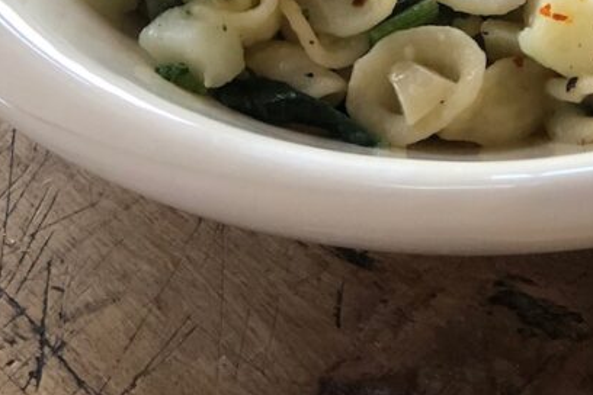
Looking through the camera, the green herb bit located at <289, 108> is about 36 cm away.
